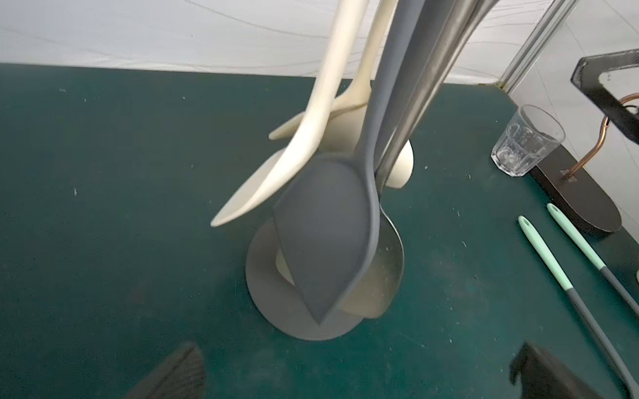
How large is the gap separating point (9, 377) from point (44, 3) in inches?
13.64

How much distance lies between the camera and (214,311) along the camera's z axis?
306mm

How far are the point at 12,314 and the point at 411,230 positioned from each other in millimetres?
364

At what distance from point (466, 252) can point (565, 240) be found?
0.189 metres

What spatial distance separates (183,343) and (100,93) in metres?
0.300

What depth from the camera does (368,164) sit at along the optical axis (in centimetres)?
18.2

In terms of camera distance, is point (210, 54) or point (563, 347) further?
point (210, 54)

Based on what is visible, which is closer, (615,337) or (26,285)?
(26,285)

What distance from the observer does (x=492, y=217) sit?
44.7 centimetres

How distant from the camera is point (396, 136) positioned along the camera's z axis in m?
0.162

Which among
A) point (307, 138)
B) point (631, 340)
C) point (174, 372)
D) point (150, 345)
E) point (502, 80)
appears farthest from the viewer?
point (502, 80)

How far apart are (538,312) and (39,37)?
655 mm

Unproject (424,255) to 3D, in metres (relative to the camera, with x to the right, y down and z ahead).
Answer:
(0.128, 0.062, 0.385)

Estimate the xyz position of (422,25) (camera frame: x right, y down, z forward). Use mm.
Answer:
(42, -66, 123)

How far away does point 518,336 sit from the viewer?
35.1cm

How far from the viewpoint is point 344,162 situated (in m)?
0.203

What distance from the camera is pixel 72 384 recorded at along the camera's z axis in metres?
0.262

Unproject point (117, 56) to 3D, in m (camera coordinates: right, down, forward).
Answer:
(-0.253, -0.173, 0.444)

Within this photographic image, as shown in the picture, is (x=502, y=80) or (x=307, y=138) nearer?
(x=307, y=138)

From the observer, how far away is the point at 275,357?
0.965 ft

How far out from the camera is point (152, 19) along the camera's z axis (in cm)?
42.3

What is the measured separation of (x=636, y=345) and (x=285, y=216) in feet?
1.550

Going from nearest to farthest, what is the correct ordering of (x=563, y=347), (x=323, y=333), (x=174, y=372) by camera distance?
(x=174, y=372)
(x=323, y=333)
(x=563, y=347)
